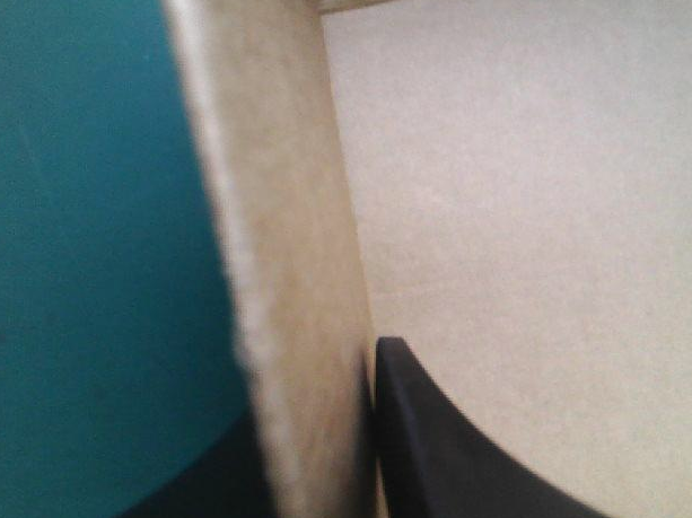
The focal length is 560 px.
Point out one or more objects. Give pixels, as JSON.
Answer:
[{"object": "wall", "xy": [294, 274]}]

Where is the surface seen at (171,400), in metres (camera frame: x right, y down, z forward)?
(-0.052, 0.042, 0.170)

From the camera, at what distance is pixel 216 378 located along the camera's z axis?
169mm

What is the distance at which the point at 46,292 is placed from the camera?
162 millimetres

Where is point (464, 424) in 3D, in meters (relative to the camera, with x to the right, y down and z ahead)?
(0.017, 0.024, 0.084)

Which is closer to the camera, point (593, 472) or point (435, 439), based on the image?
point (435, 439)

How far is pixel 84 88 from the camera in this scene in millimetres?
146

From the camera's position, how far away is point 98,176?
0.152 m

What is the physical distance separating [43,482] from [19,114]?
113mm

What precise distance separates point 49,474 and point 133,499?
0.089ft

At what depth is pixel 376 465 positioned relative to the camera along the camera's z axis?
110mm

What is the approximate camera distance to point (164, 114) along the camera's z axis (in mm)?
148

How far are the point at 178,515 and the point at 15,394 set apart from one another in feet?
0.448

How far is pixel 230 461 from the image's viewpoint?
0.245 feet

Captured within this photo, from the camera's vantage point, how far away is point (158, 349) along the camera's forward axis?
16.6 centimetres

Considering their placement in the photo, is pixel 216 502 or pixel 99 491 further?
pixel 99 491

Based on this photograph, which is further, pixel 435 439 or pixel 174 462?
pixel 174 462
